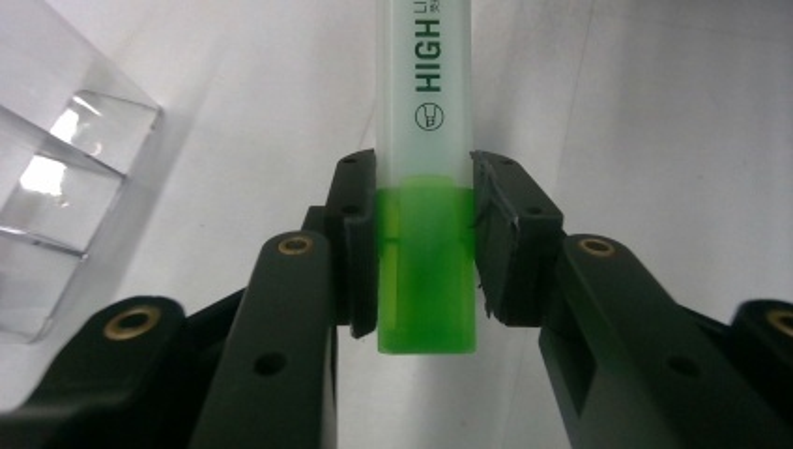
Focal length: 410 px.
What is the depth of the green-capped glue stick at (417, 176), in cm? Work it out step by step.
Real size ~ 2.1 cm
Endpoints: (379, 177), (470, 176)
Apparent size = sqrt((470 - 379)**2 + (177 - 176)**2) = 91 px
Distance = focal length * real size / apparent size = 410 * 2.1 / 91 = 9.5 cm
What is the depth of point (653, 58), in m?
0.192
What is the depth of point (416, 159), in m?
0.092
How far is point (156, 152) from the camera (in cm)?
20.5
